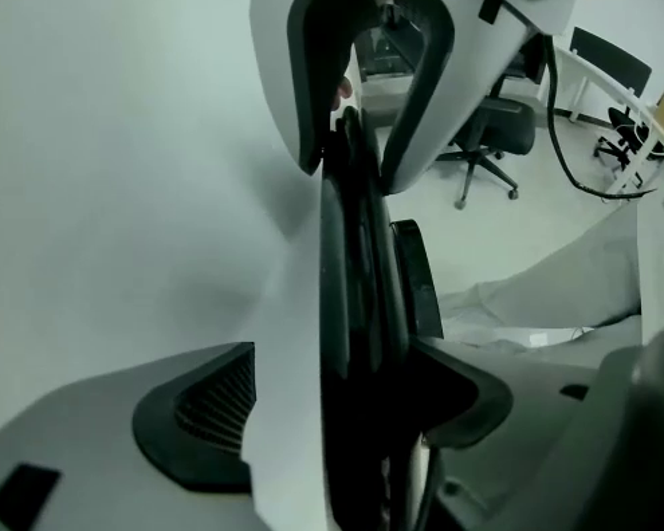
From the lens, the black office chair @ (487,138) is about 72.2 centimetres away.
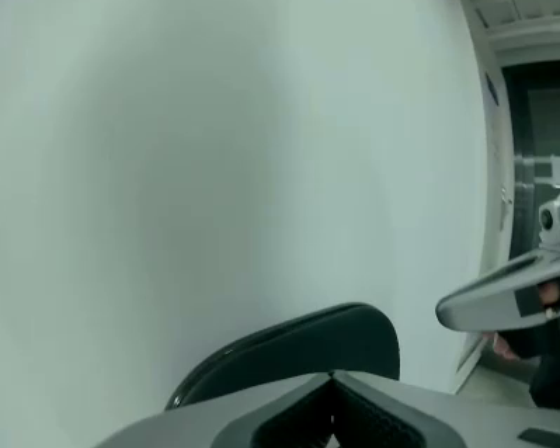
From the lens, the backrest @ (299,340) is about 25.4 centimetres away.
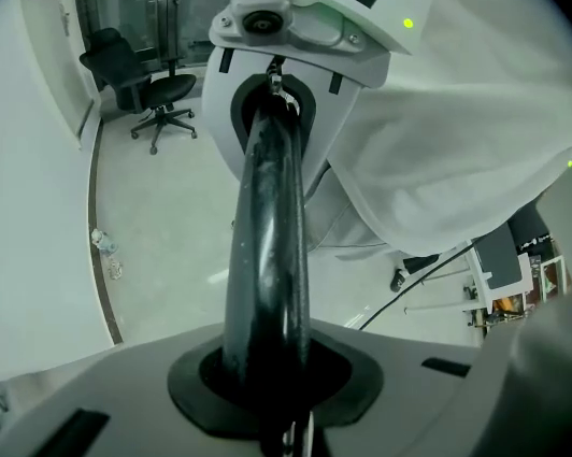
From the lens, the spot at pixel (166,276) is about 80.4 centimetres away.
